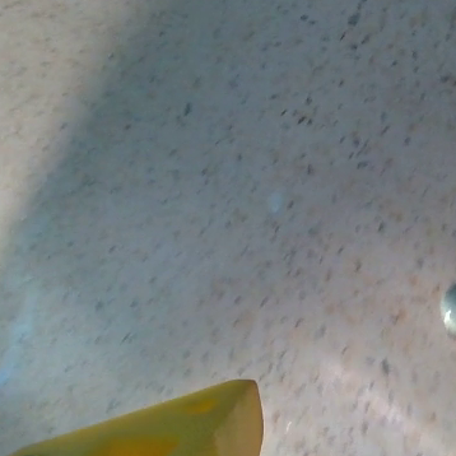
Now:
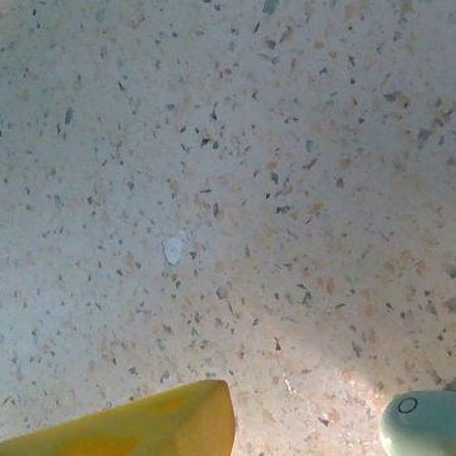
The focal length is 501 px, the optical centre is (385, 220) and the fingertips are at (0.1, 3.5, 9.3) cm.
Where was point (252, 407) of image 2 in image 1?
[338, 316]
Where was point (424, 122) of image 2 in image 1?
out of view
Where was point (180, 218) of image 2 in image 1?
[280, 178]
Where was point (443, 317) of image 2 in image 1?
out of view
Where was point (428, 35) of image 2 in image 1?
out of view
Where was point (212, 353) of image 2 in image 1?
[304, 279]
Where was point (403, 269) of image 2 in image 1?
[454, 200]
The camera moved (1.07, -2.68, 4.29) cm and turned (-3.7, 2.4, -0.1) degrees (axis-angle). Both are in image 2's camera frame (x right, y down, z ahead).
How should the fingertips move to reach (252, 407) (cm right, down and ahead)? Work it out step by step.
Match in image 1: (338, 316)
Lens distortion: small
Corrected for the turn = (338, 316) rotated by (3.7, -2.4, 0.1) degrees = (317, 283)
Disparity in y = 283 − 407 = -124 px
Pixels from centre = 283 − 220 = 63 px
Depth = (focal length × move down − pixels from centre × move ahead) / disparity = (501 × (-2.68) − 63 × 4.29) / (-124) = (-1342.68 − 270.27) / (-124) = -1612.95 / (-124) = 13.0 cm
Right of the camera = (x − centre x) × depth / focal length = (252 − 385) × 13.0 / 501 = -3.5 cm
Down from the camera = (y − centre y) × depth / focal length = (407 − 220) × 13.0 / 501 = 4.9 cm
Offset = (right, down, depth) − fingertips = (-3.5, 4.9, 13.0) − (0.1, 3.5, 9.3) = (-3.6, 1.4, 3.7) cm
Would closing now pinch that exact spot? no
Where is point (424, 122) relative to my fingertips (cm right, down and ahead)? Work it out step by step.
Match in image 1: out of view, so can't triangulate
Estimated depth ≈ 10.6 cm
Right of the camera = (x − centre x) × depth / focal length = (424 − 385) × 10.6 / 501 = 0.8 cm
Down from the camera = (y − centre y) × depth / focal length = (122 − 220) × 10.6 / 501 = -2.1 cm
Offset = (right, down, depth) − fingertips = (0.8, -2.1, 10.6) − (0.1, 3.5, 9.3) = (0.7, -5.6, 1.3) cm
Would closing now pinch that exact spot? no
